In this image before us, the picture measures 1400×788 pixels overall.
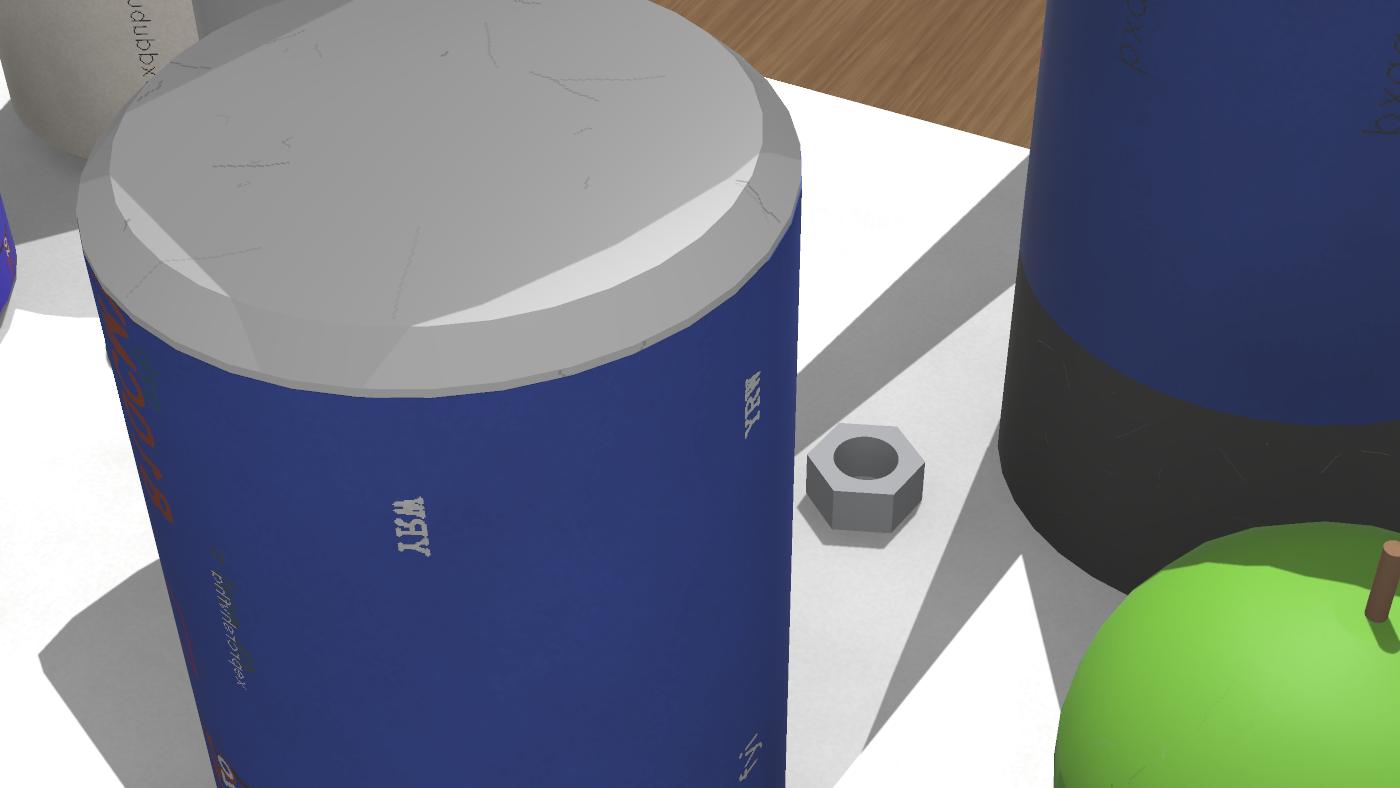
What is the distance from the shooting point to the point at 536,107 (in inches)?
8.34

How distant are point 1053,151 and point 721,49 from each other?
8.0 centimetres

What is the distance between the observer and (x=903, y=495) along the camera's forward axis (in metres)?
0.319

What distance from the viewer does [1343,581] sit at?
0.230 meters

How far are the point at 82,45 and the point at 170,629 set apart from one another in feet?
0.409

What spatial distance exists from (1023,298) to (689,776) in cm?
10.7

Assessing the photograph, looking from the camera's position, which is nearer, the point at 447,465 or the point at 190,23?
the point at 447,465

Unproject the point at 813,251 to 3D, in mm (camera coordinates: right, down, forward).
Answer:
(21, -26, 378)

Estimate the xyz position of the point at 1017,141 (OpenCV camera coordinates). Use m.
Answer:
(0.246, -0.196, 1.591)

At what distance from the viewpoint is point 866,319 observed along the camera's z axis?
1.189 ft

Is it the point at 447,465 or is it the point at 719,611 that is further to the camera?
the point at 719,611

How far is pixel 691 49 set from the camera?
0.220 m

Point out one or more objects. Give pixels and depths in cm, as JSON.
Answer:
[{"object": "nut", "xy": [868, 460], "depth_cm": 32.9}]

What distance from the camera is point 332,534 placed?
197mm

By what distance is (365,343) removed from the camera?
184mm

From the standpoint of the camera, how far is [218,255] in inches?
7.58

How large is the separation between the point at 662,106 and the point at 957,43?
60.28 inches

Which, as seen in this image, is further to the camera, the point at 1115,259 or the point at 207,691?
the point at 1115,259
